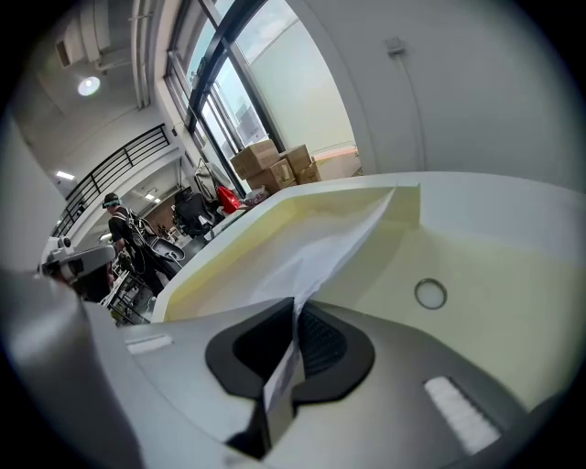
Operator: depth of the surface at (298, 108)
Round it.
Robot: about 103 cm
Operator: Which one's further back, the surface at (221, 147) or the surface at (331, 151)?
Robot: the surface at (221, 147)
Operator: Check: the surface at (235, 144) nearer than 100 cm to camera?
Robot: no
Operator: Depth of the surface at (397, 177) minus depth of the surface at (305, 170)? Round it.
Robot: about -80 cm
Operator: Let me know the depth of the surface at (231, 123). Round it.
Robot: about 164 cm
